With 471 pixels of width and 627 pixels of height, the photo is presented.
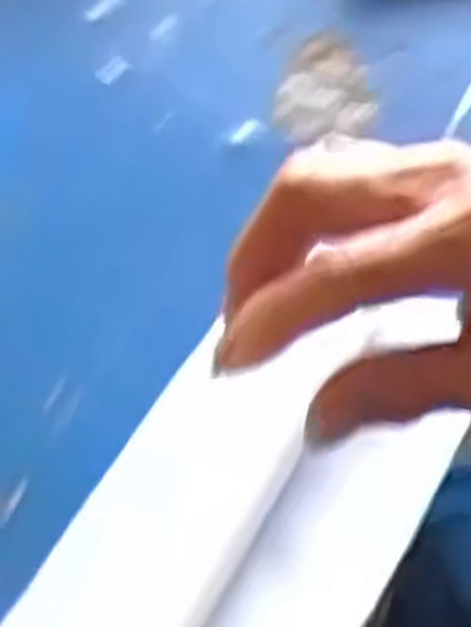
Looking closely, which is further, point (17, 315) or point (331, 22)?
point (331, 22)

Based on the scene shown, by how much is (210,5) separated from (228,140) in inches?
3.48

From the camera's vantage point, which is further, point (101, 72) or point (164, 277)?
point (101, 72)

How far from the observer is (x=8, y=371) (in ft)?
1.246

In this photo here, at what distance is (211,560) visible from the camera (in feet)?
1.039

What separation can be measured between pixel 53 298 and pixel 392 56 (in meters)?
0.175

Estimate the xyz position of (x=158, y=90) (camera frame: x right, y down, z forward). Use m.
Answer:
(-0.032, -0.093, 0.434)

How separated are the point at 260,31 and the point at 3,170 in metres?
0.128

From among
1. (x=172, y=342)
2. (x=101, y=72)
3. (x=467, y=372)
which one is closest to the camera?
(x=467, y=372)

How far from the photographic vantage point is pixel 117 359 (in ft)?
1.231

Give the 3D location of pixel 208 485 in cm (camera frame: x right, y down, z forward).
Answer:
(-0.7, 5.0, 32.1)

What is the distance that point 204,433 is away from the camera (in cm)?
32.6

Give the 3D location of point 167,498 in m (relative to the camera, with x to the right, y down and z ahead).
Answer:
(-0.019, 0.054, 0.323)

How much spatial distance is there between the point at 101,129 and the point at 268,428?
0.163 meters

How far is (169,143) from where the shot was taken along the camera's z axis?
1.378 feet

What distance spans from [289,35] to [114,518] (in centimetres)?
22.8

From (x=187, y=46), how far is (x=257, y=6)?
40mm

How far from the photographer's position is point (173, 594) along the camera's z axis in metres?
0.314

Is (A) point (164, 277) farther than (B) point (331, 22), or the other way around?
(B) point (331, 22)

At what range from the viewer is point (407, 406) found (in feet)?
0.887

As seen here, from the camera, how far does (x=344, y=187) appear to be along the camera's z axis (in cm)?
27.0

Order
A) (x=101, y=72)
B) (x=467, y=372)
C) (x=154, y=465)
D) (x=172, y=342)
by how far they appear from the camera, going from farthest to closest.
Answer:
1. (x=101, y=72)
2. (x=172, y=342)
3. (x=154, y=465)
4. (x=467, y=372)

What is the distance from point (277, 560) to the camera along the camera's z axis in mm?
316
